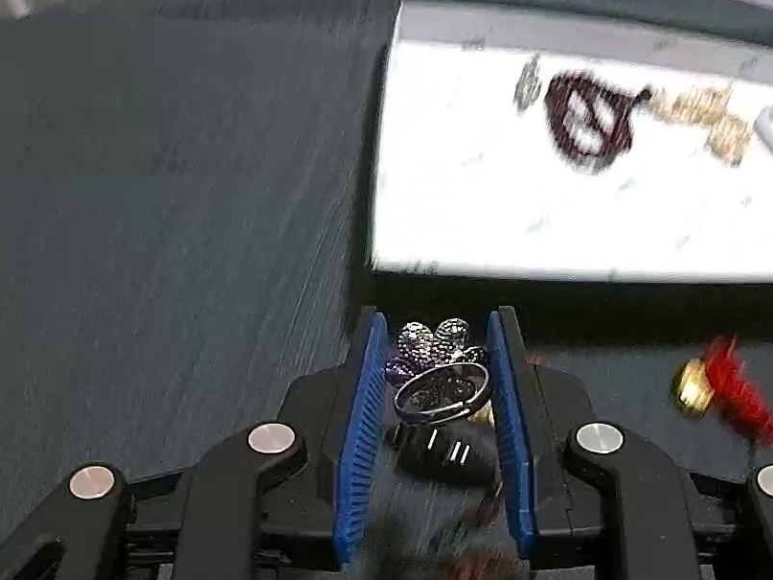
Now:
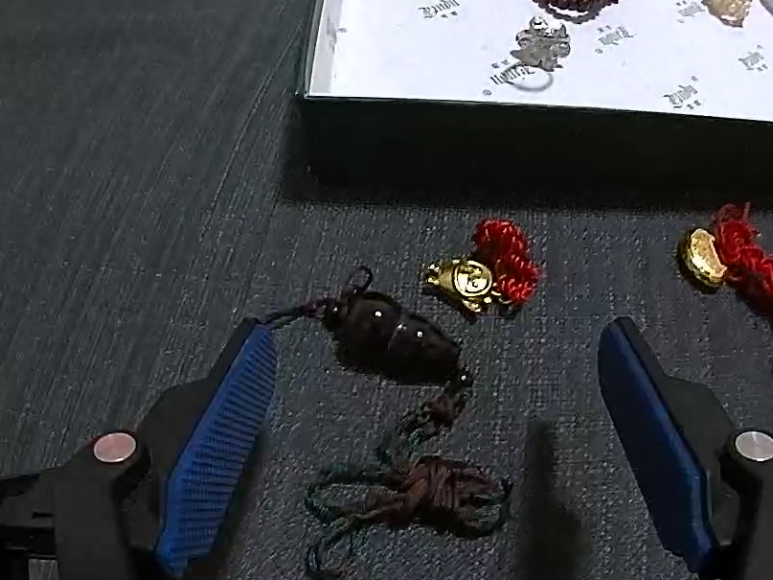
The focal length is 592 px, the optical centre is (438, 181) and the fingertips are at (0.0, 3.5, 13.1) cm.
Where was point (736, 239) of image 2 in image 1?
[723, 367]
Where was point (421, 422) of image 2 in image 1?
[466, 520]
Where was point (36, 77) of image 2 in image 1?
[107, 191]
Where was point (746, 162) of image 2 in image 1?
[739, 298]
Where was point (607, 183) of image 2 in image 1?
[619, 322]
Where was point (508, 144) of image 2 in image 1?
[537, 296]
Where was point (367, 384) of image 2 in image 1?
[422, 490]
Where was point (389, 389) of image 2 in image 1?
[440, 493]
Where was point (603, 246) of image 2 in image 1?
[611, 379]
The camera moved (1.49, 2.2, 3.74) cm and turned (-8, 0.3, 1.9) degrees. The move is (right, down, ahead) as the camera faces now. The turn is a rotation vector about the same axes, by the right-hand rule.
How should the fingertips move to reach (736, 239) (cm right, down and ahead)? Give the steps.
Same point in image 1: (723, 367)
Lens distortion: too large to triangulate
Estimated depth ≈ 17.1 cm
Right of the camera ≈ 9.5 cm
Down from the camera ≈ 1.8 cm
From the fingertips = (right, down, depth) − fingertips = (9.5, 1.8, 17.1) − (0.0, 3.5, 13.1) = (9.5, -1.7, 4.0) cm
Is that point where the fingertips would close? no
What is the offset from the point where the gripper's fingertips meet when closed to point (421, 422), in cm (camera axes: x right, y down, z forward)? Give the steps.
Same point in image 1: (466, 520)
Lens distortion: too large to triangulate
Estimated depth ≈ 13.7 cm
Right of the camera ≈ -0.4 cm
Down from the camera ≈ 5.9 cm
From the fingertips = (right, down, depth) − fingertips = (-0.4, 5.9, 13.7) − (0.0, 3.5, 13.1) = (-0.4, 2.4, 0.6) cm
Is that point where the fingertips would close? no
